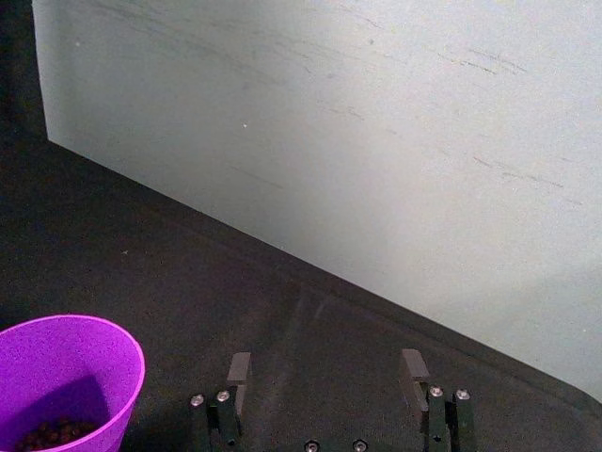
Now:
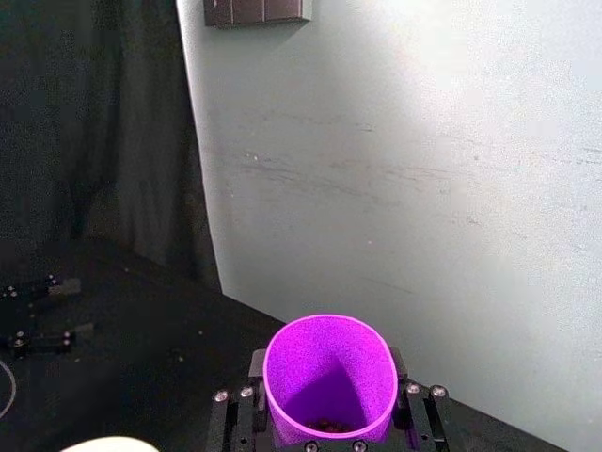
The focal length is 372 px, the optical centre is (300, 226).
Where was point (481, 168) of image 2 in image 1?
[374, 54]
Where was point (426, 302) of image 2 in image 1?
[293, 199]
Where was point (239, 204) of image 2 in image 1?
[86, 58]
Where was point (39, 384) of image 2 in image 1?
out of view
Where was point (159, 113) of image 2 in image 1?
out of view
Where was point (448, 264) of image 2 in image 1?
[322, 158]
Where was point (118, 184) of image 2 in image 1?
out of view
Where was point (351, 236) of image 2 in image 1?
[224, 116]
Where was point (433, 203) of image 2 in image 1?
[319, 88]
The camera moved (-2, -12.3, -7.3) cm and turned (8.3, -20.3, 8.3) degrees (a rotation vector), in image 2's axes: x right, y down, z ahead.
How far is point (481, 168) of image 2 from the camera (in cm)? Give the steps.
Same point in image 1: (374, 54)
Lens distortion: small
With the camera's turn undone = (374, 54) rotated by (-8.3, 20.3, -8.3) degrees = (493, 79)
Parallax in y = 79 − 168 = -89 px
Pixels from centre = 79 − 226 = -147 px
Depth = (focal length × move down − pixels from centre × move ahead) ÷ parallax = (372 × (-12.3) − (-147) × (-7.3)) ÷ (-89) = (-4575.6 − 1073.1) ÷ (-89) = -5648.7 ÷ (-89) = 63.5 cm
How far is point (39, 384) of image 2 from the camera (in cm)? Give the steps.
Same point in image 1: out of view, so can't triangulate
Depth ≈ 47.2 cm
